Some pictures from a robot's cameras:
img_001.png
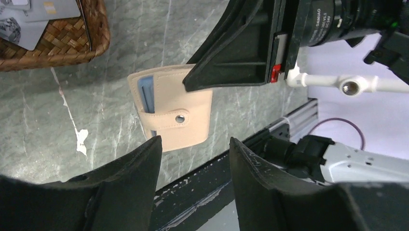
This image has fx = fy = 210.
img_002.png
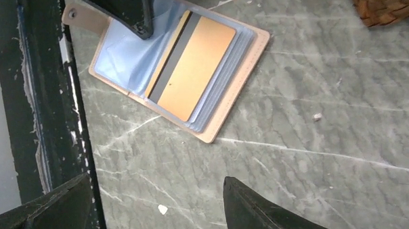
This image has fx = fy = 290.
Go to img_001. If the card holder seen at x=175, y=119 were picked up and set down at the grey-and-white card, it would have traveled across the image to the left.
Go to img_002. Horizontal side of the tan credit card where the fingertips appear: left
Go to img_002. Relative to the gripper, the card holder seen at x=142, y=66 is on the left.
